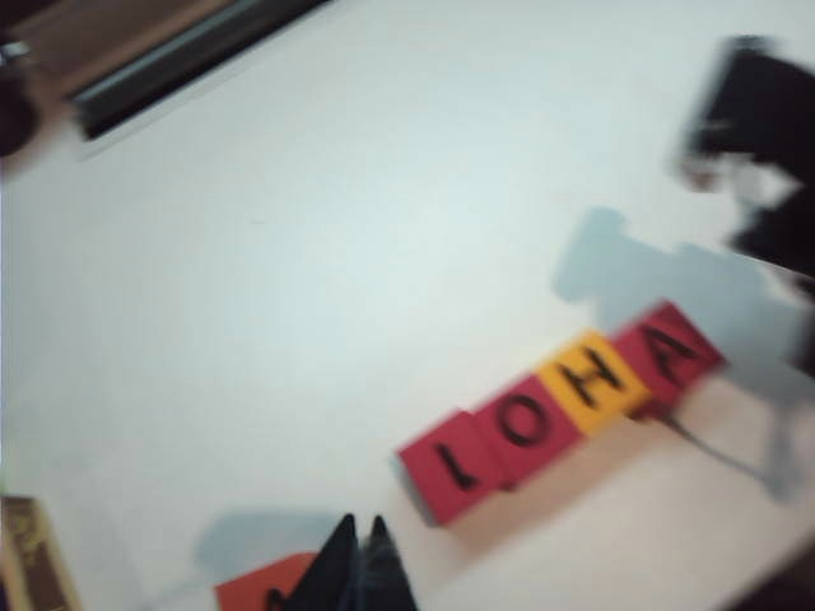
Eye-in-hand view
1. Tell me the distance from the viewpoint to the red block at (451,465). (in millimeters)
Roughly 353 millimeters.
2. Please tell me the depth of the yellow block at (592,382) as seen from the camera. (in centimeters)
Around 36.2 centimeters.
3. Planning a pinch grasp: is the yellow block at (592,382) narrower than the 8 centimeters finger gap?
yes
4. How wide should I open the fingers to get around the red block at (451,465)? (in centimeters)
It's about 4.9 centimeters across.
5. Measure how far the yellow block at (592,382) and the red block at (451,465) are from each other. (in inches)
Close to 4.0 inches.
